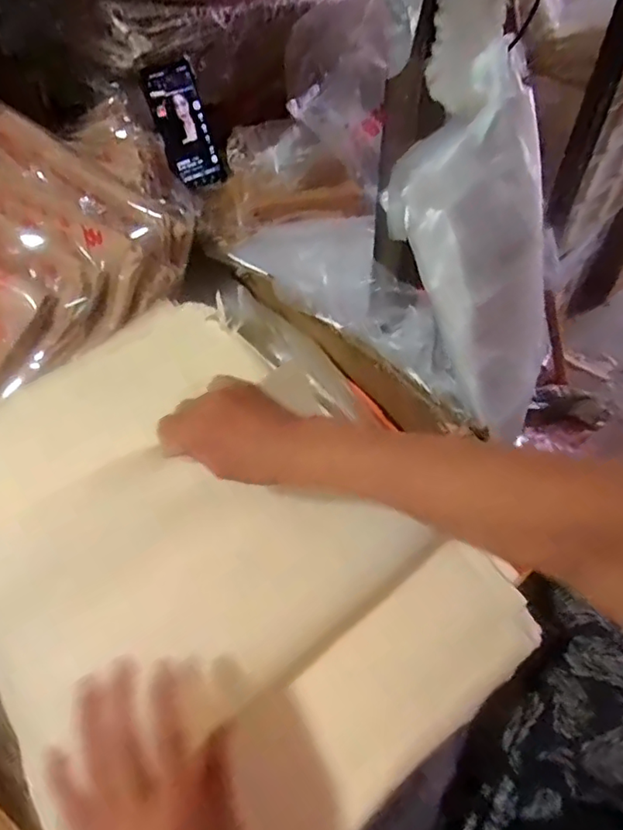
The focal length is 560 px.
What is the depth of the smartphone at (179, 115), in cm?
78.3
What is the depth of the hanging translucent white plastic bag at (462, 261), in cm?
44.9
